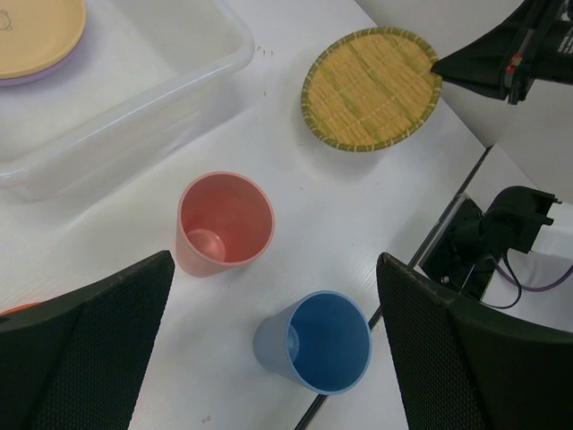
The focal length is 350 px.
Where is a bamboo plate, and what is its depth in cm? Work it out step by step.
Pixel: (371, 89)
Edge pixels: (300, 102), (440, 77)
Apparent size = √((440 - 300)² + (102 - 77)²) = 142 px
True size ≈ 17.3 cm
Distance from the camera = focal length · true size / apparent size = 350 · 17.3 / 142 = 42.6 cm
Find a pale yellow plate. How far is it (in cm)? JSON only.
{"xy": [40, 30], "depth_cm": 40.9}
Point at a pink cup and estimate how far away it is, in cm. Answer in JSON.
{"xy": [226, 219], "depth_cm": 39.4}
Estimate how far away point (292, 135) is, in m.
0.53
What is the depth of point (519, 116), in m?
0.68
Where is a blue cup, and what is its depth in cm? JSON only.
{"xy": [315, 342], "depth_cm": 39.1}
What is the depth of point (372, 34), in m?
0.46
